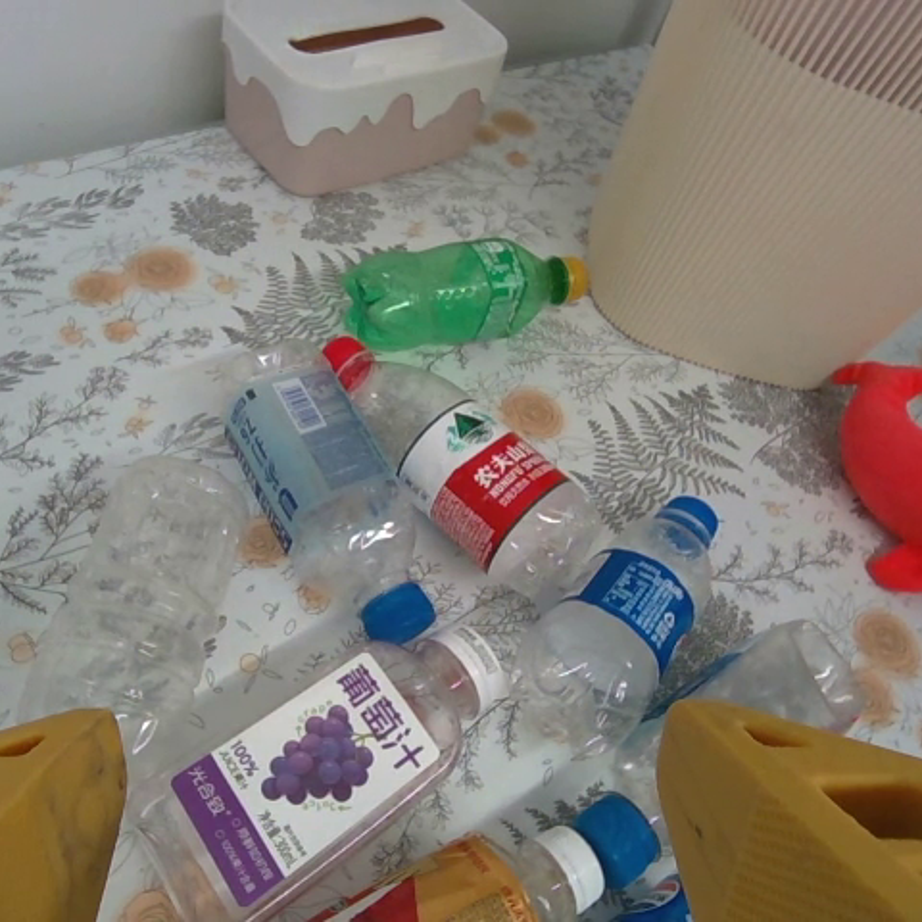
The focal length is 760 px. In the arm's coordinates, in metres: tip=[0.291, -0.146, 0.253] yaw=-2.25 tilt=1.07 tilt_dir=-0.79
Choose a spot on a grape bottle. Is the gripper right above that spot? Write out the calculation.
Grape bottle: pixel (319, 759)
Going straight down, the gripper lands at: (281, 901)
Offset right in the picture ≈ 0.011 m
Offset up in the picture ≈ 0.049 m
Picture right, in the arm's axes = (cos(yaw), sin(yaw)) = (cos(-2.25), sin(-2.25)) = (-0.628, -0.778)
Picture up, in the arm's axes = (-sin(yaw), cos(yaw)) = (0.778, -0.628)
Move = offset right × picture right + offset up × picture up = 0.011 × (-0.628, -0.778) + 0.049 × (0.778, -0.628) = (0.031, -0.039) m
Goal = tip + move = (0.291, -0.146) + (0.031, -0.039) = (0.322, -0.185) m
Distance to move = √(0.031² + (-0.039)²) = 0.050 m
Lined up (within 0.02 m)? 0.050 ≥ 0.02, so no
